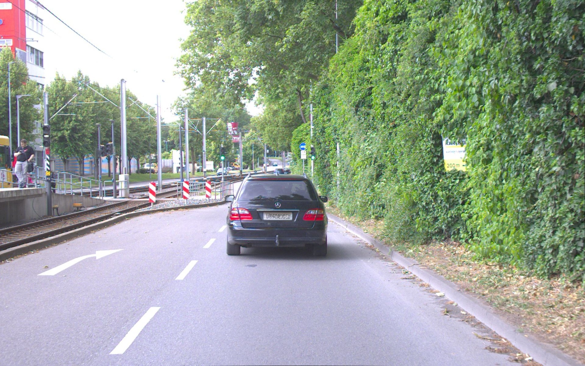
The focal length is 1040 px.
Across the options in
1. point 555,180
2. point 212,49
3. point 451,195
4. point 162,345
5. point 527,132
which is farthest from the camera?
point 212,49

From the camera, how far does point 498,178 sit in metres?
13.5

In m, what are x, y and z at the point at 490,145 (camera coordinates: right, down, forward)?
(2.40, -0.41, 12.59)

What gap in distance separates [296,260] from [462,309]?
22.6 ft

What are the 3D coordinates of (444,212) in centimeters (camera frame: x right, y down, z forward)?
(258, 55, 1745)

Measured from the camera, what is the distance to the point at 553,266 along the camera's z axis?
1138 centimetres

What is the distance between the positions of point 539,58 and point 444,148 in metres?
6.26

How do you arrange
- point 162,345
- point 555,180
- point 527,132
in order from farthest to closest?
point 527,132, point 555,180, point 162,345

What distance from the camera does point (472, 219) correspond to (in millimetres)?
16315

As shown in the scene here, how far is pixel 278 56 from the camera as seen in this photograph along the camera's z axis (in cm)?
4542

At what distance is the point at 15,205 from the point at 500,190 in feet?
75.1

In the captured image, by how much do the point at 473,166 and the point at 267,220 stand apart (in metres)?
3.51

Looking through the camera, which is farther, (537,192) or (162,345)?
(537,192)

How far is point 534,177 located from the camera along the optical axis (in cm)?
1189

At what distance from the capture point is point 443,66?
16.1 m

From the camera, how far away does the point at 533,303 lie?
34.9 ft

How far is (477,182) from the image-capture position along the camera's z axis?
46.1 feet

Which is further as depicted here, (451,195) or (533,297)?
(451,195)

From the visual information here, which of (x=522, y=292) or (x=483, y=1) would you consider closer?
(x=522, y=292)

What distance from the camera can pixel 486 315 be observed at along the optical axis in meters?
10.6

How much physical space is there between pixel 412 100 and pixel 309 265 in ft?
11.3

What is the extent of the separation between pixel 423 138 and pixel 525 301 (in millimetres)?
7225

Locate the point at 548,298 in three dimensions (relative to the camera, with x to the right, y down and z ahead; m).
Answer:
(2.65, 1.21, 10.73)
